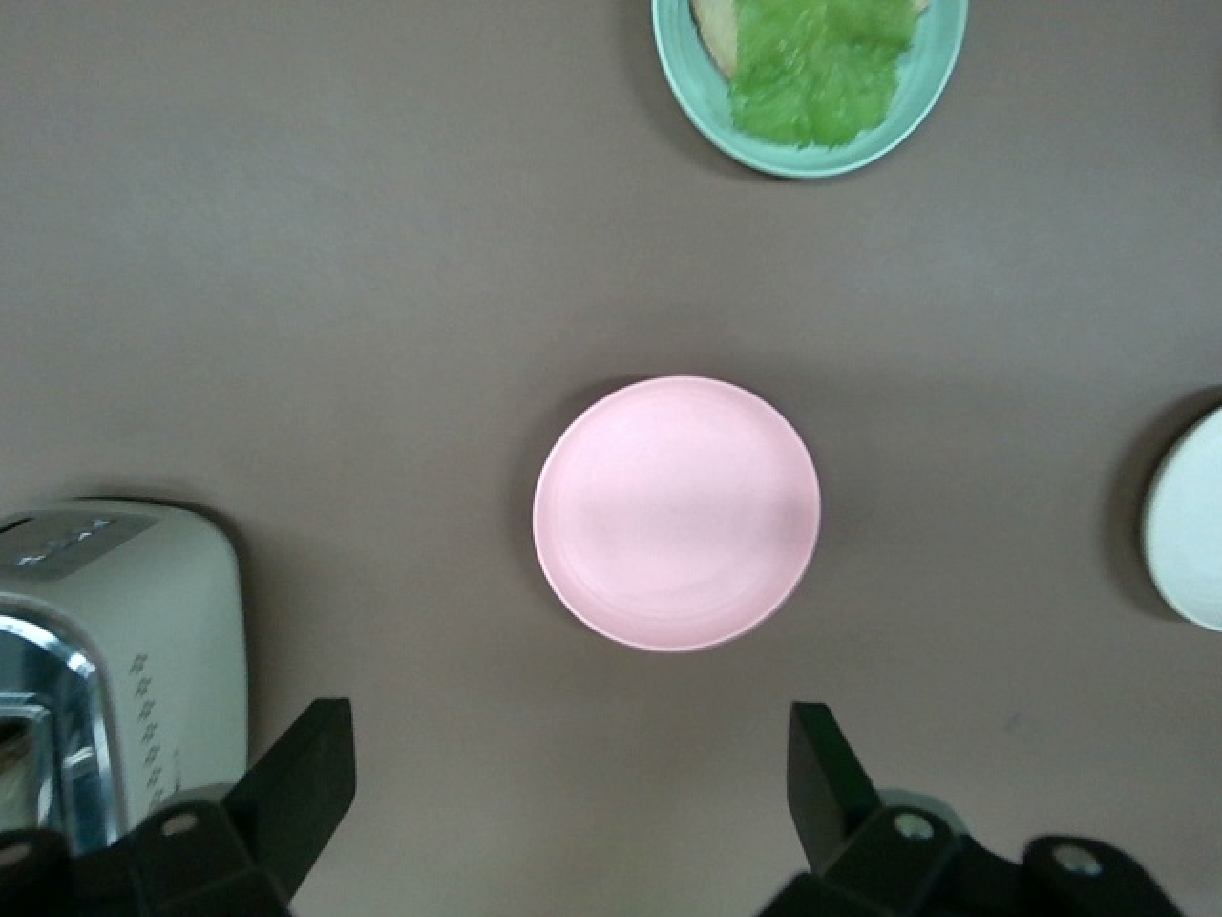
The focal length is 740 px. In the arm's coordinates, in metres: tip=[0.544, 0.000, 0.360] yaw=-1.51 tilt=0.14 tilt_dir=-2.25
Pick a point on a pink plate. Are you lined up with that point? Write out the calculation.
Pink plate: at (676, 497)
Spot straight below the gripper: (549, 469)
Error right in the picture ≈ 0.089 m
Error up in the picture ≈ -0.027 m
Picture right, in the arm's axes = (cos(yaw), sin(yaw)) = (cos(-1.51), sin(-1.51)) = (0.061, -0.998)
Picture up, in the arm's axes = (-sin(yaw), cos(yaw)) = (0.998, 0.061)
Move = error right × picture right + error up × picture up = 0.089 × (0.061, -0.998) + (-0.027) × (0.998, 0.061) = (-0.022, -0.090) m
Goal = tip + move = (0.544, 0.000) + (-0.022, -0.090) = (0.522, -0.090) m
Length of the move = √((-0.022)² + (-0.090)²) = 0.093 m
Lined up (within 0.02 m)? 0.093 ≥ 0.02, so no
